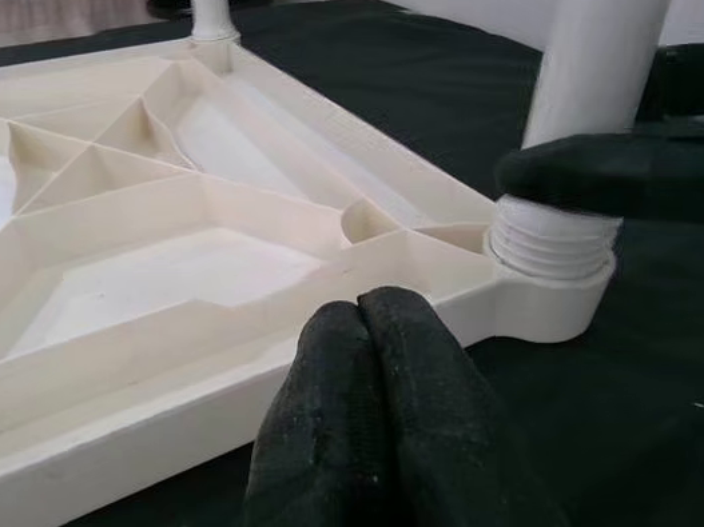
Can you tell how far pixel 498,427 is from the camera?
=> About 63 mm.
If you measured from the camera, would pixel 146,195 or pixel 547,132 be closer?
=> Pixel 547,132.
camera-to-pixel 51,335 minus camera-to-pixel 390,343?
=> About 137 mm.
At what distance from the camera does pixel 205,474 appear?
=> About 164 mm.
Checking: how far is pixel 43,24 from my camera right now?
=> About 895 mm.
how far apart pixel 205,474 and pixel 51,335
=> About 99 mm.
